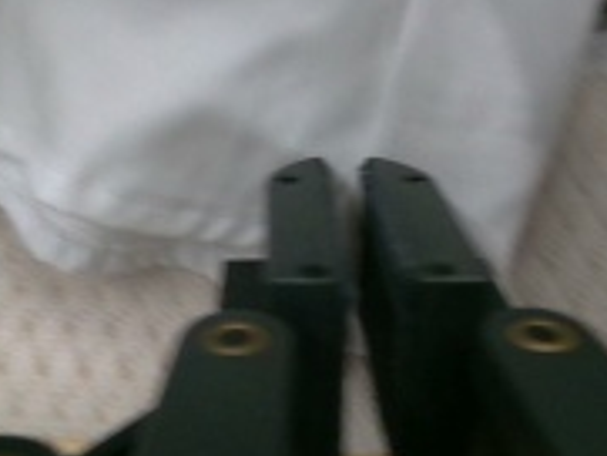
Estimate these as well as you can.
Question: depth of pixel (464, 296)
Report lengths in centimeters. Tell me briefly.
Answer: The image puts pixel (464, 296) at a depth of 7.3 cm.

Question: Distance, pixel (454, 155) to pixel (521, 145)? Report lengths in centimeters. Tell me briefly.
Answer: distance from pixel (454, 155) to pixel (521, 145) is roughly 1.0 cm

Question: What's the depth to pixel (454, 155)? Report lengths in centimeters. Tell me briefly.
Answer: Pixel (454, 155) has a depth from the camera of 10.6 cm.

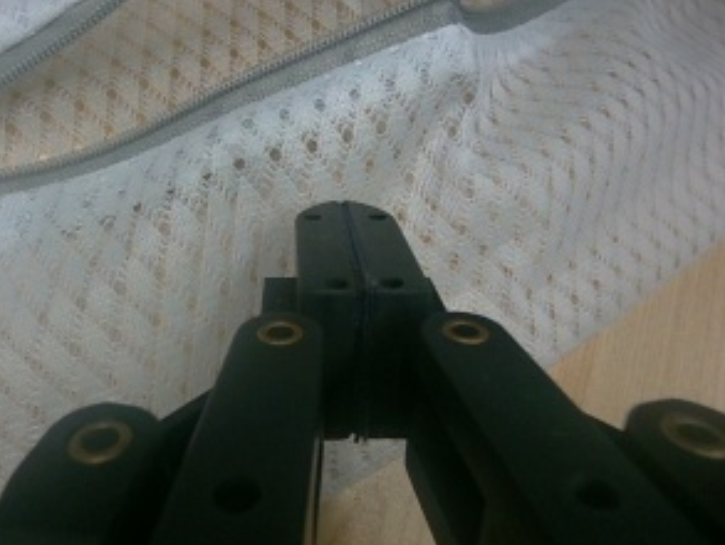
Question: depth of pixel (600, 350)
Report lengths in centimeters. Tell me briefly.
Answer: The image puts pixel (600, 350) at a depth of 12.8 cm.

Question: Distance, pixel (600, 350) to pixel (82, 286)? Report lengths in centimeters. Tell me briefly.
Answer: distance from pixel (600, 350) to pixel (82, 286) is roughly 11.2 cm

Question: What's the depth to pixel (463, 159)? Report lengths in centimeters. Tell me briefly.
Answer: Pixel (463, 159) has a depth from the camera of 12.8 cm.

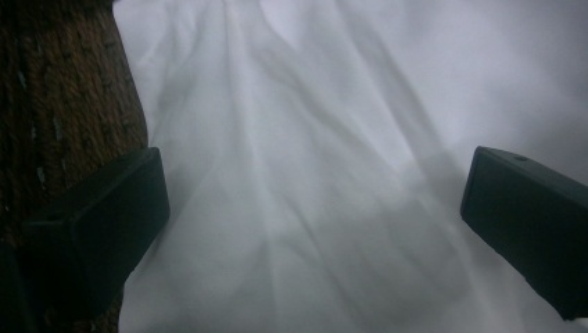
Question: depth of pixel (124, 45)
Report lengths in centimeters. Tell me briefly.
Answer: The image puts pixel (124, 45) at a depth of 17.1 cm.

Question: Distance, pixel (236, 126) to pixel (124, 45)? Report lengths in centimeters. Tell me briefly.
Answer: distance from pixel (236, 126) to pixel (124, 45) is roughly 8.2 cm

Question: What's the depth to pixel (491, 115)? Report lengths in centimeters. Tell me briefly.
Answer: Pixel (491, 115) has a depth from the camera of 17.3 cm.

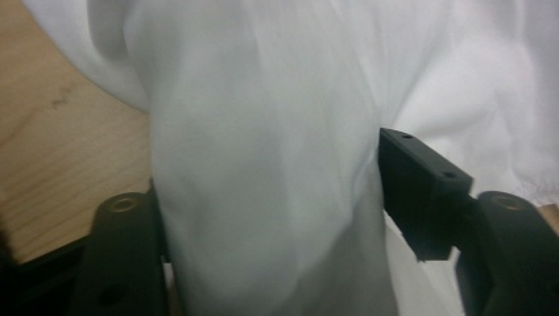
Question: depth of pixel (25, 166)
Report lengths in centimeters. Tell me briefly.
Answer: The image puts pixel (25, 166) at a depth of 12.3 cm.

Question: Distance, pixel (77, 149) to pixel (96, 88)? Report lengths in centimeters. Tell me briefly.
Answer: distance from pixel (77, 149) to pixel (96, 88) is roughly 2.9 cm

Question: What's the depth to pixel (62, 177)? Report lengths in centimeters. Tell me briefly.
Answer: Pixel (62, 177) has a depth from the camera of 12.5 cm.

